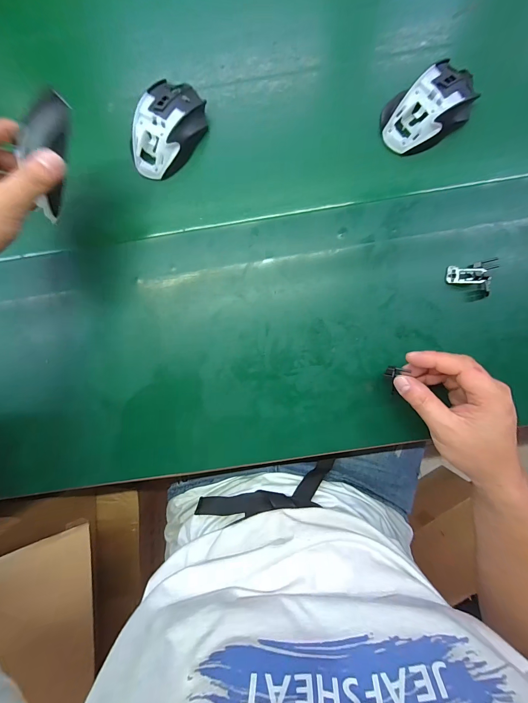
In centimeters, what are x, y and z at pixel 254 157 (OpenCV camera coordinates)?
(-1.2, -25.1, 37.2)

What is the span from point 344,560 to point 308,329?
254mm

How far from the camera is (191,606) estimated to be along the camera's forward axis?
0.256 metres

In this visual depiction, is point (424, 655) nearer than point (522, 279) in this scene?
Yes

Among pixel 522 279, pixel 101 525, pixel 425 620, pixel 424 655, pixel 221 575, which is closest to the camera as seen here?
pixel 424 655

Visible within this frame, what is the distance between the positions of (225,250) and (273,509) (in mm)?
324

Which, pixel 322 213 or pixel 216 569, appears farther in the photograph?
pixel 322 213

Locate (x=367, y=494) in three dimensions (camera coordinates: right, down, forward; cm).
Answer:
(15.2, 21.1, 42.3)

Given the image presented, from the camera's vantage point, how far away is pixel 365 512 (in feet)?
1.282

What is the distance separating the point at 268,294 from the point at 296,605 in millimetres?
318

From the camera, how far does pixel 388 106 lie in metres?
0.346

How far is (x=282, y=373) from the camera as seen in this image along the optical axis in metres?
0.362

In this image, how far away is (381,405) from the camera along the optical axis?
1.167 ft

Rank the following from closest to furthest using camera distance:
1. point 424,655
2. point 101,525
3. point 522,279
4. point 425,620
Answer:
point 424,655, point 425,620, point 522,279, point 101,525

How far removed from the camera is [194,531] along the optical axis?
40.5cm

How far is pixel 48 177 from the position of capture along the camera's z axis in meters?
0.259

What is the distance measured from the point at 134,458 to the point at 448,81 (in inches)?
22.42

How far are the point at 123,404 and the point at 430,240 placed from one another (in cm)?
43.3

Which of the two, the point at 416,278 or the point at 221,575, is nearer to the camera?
the point at 221,575

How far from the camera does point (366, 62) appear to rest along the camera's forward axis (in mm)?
353

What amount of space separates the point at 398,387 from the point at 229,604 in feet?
0.860

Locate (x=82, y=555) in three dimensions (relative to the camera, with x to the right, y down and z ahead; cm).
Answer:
(-22.6, 25.5, 35.9)

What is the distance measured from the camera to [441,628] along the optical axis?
0.777ft
